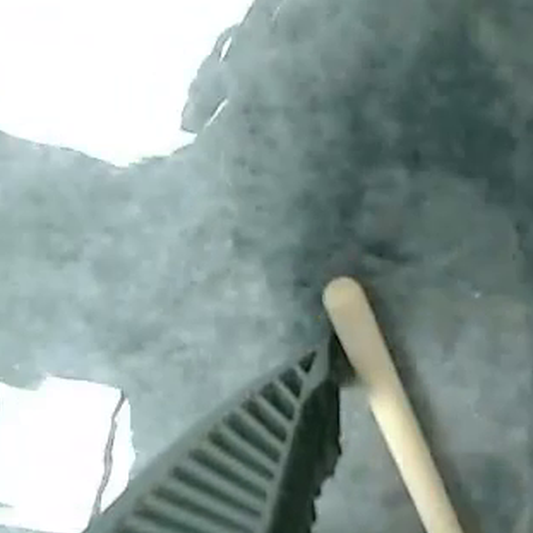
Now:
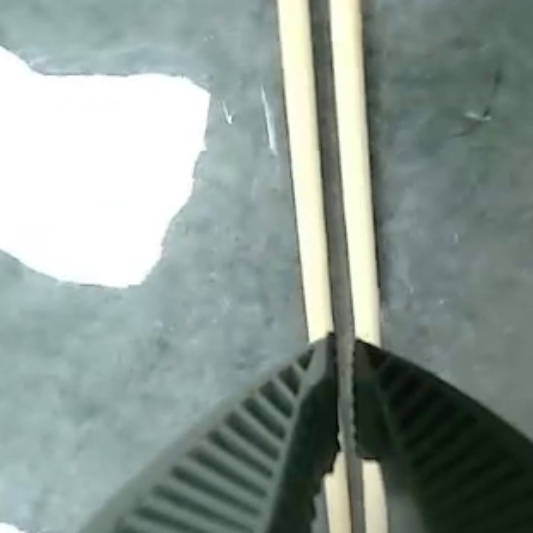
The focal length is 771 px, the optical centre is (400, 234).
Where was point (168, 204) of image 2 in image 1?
[217, 21]
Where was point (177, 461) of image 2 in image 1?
on the gripper
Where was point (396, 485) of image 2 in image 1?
on the gripper
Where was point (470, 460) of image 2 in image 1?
on the gripper
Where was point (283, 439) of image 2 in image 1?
on the gripper
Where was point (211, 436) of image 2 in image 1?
on the gripper
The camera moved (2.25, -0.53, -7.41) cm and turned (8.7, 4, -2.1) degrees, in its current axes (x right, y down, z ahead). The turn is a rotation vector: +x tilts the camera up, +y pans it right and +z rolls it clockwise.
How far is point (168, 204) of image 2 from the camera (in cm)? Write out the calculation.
Same point in image 1: (217, 21)
Lens distortion: small
Without the rotation = (217, 21) rotated by (-8.7, -4, 2.1) degrees = (171, 133)
Disparity in y = 133 − 204 = -71 px
Pixels from centre = 133 − 234 = -101 px
Depth = (focal length × move down − pixels from centre × move ahead) ÷ disparity = (771 × (-0.53) − (-101) × (-7.41)) ÷ (-71) = (-408.63 − 748.41) ÷ (-71) = -1157.04 ÷ (-71) = 16.3 cm
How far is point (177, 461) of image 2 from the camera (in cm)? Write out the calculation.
Same point in image 1: it moves with the camera, so can't triangulate
Depth by eye ≈ 9.7 cm
